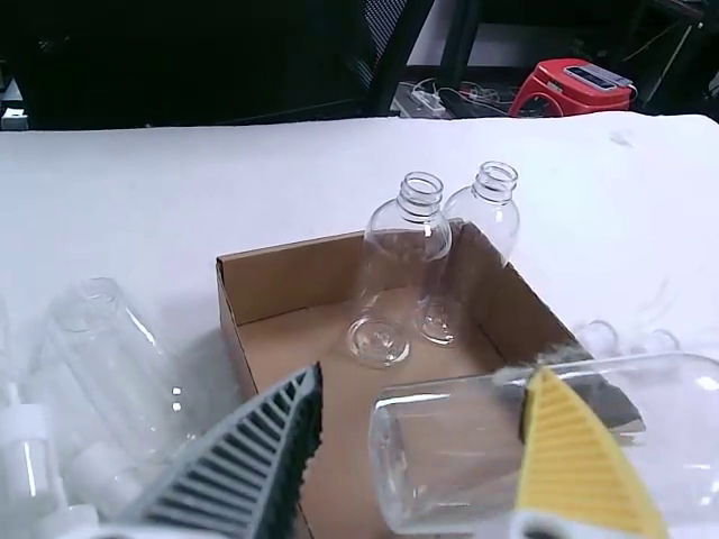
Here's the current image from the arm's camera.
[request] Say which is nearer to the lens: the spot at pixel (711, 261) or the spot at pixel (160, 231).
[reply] the spot at pixel (160, 231)
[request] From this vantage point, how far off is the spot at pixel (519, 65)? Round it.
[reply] 229 centimetres
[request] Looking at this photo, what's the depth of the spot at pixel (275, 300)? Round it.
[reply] 30 centimetres
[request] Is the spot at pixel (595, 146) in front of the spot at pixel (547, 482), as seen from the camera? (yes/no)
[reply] no
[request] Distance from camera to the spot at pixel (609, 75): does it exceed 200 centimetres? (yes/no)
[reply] no
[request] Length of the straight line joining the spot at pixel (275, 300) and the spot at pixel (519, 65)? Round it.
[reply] 233 centimetres
